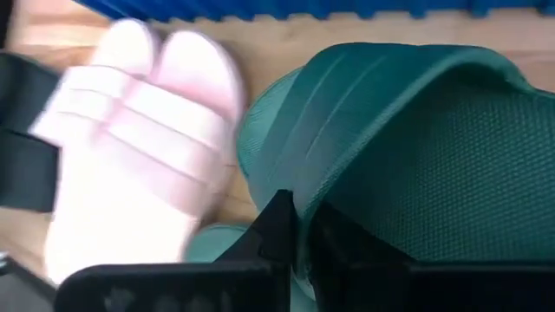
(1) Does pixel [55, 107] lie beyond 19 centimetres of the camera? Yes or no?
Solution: Yes.
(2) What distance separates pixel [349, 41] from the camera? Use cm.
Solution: Roughly 20.2 centimetres.
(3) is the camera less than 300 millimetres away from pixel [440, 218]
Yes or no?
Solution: Yes.
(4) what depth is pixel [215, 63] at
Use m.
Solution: Somewhere near 0.217 metres.
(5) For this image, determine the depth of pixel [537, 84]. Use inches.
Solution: Approximately 6.0 inches.
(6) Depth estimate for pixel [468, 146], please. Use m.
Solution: Depth: 0.108 metres.
